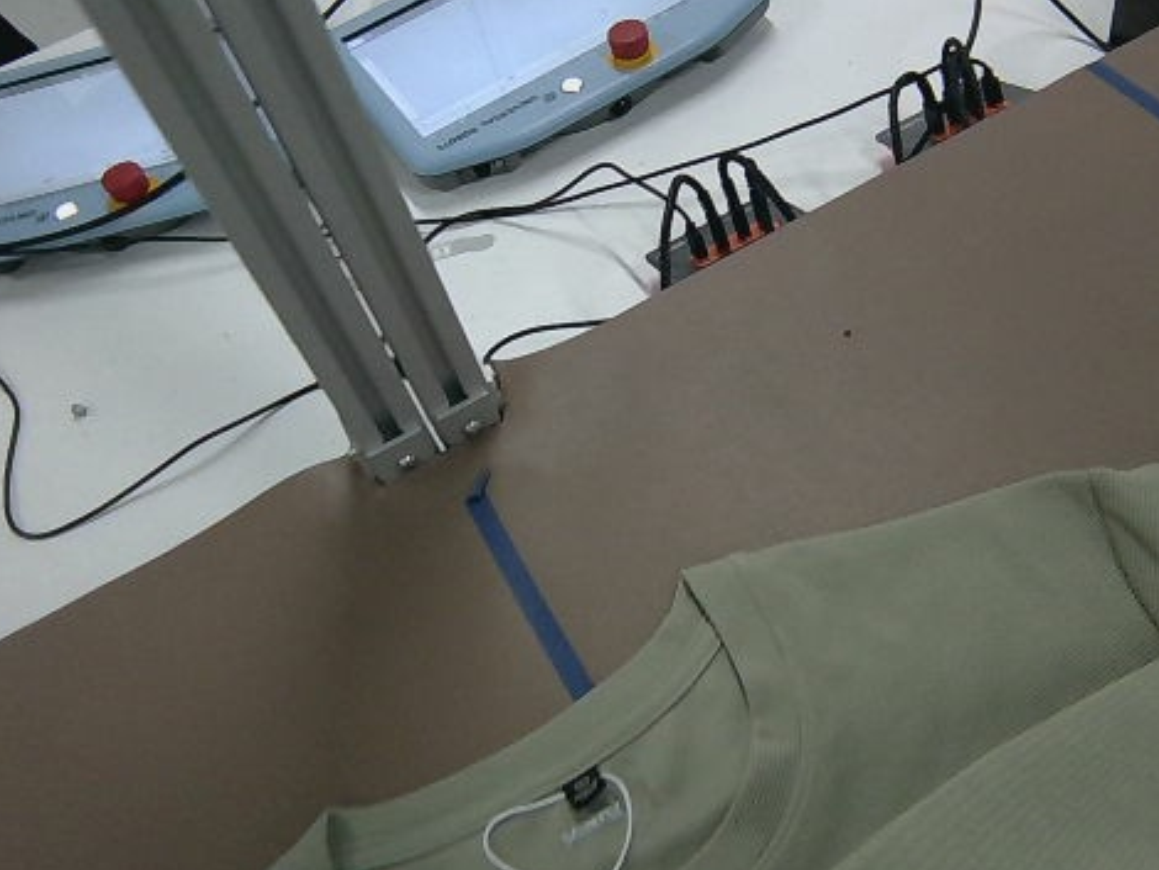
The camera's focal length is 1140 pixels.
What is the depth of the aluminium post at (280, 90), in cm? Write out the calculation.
Actual size ≈ 6.2 cm
Endpoints: (175, 156), (338, 55)
Size in the image = √((338 - 175)² + (156 - 55)²) = 192 px
Distance = focal length · actual size / size in the image = 1140 · 6.2 / 192 = 36.8 cm
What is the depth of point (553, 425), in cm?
52.3
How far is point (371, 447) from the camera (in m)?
0.493
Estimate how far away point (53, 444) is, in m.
0.710
